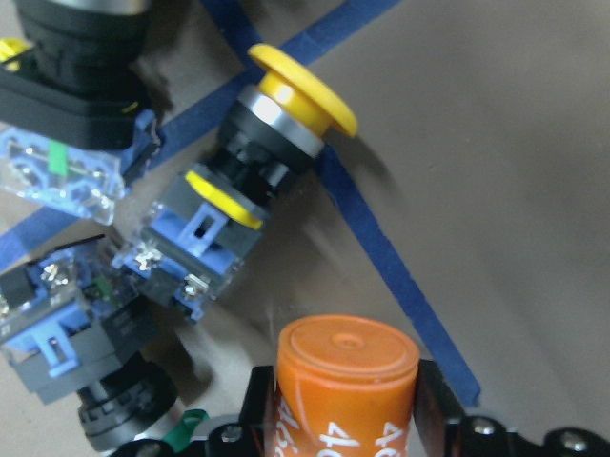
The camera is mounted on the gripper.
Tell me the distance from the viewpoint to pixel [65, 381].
4.9 inches
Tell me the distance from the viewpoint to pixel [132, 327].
5.4 inches
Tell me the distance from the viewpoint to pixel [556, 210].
6.5 inches
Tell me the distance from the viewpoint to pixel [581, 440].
3.9 inches
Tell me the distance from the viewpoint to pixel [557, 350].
7.0 inches
